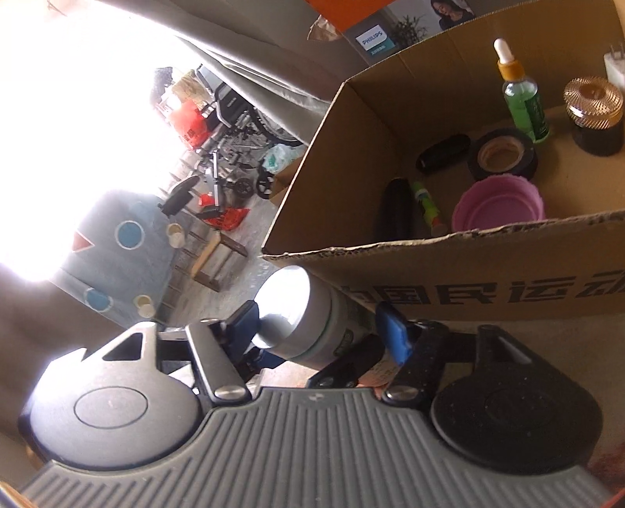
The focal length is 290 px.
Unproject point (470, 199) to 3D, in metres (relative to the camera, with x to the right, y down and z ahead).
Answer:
(0.123, -0.032, 0.210)

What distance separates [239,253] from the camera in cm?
162.5

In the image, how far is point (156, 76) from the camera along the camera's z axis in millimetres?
1808

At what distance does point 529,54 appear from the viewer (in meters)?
0.170

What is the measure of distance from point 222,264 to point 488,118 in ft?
5.390

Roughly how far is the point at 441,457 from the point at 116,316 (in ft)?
7.674

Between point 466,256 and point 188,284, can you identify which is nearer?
point 466,256

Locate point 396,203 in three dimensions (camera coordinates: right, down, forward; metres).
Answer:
(0.078, -0.036, 0.276)

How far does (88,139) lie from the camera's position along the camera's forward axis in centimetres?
164.3

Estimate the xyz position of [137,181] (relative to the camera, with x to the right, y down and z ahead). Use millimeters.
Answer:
(-1391, -455, 1941)

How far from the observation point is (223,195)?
1.615 m

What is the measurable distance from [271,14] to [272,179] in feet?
3.181

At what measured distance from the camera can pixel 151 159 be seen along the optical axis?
2.016 m

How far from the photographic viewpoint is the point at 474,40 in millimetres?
188

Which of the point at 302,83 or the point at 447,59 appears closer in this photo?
the point at 447,59

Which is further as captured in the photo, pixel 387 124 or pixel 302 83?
pixel 302 83

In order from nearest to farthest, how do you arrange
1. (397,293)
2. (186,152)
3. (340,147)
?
(397,293) < (340,147) < (186,152)

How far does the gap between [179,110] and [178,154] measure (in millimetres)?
440

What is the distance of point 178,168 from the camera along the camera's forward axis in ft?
7.132

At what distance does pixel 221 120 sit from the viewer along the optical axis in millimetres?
1547

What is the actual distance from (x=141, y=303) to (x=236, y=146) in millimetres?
1358

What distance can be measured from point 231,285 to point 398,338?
1594 mm

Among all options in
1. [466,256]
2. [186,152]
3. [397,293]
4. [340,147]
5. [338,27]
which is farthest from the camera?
[186,152]
